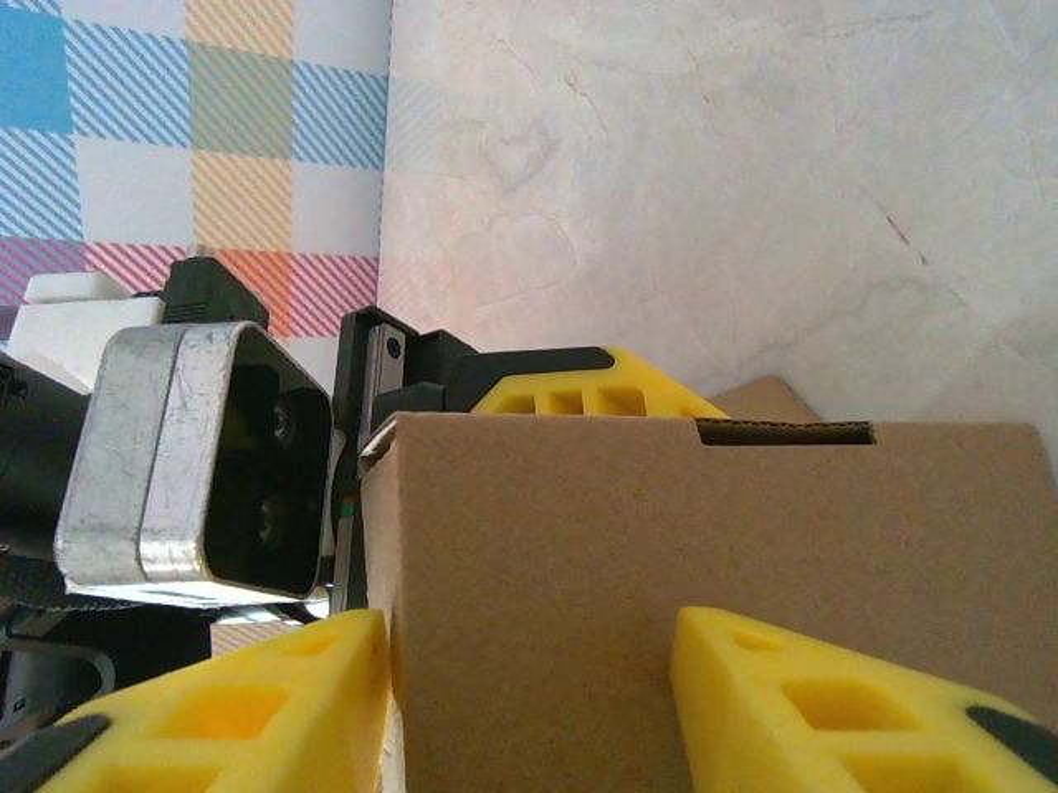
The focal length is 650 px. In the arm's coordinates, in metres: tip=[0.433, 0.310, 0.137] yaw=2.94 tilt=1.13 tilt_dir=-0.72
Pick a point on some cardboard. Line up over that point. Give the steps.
Cardboard: at (541, 544)
Going straight down, the gripper lands at: (531, 643)
Gap right in the picture ≈ 0.004 m
Gap up in the picture ≈ 0.015 m
Picture right, in the arm's axes = (cos(yaw), sin(yaw)) = (cos(2.94), sin(2.94)) = (-0.980, 0.200)
Picture up, in the arm's axes = (-sin(yaw), cos(yaw)) = (-0.200, -0.980)
Move = gap right · picture right + gap up · picture up = 0.004 · (-0.980, 0.200) + 0.015 · (-0.200, -0.980) = (-0.007, -0.014) m
New position = tip + move = (0.433, 0.310) + (-0.007, -0.014) = (0.426, 0.296) m
Length of the move = √((-0.007)² + (-0.014)²) = 0.016 m
Lined up to begin with (within 0.02 m)? 0.016 < 0.02, so yes
